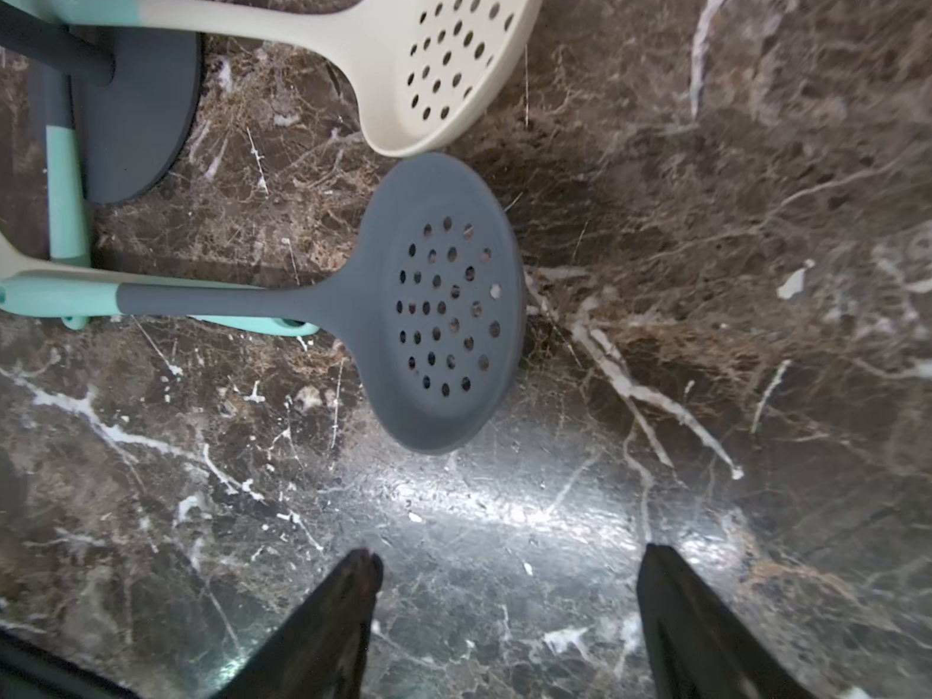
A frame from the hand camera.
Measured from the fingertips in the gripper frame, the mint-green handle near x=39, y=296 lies 249 mm to the left, 14 mm up and 131 mm forward.
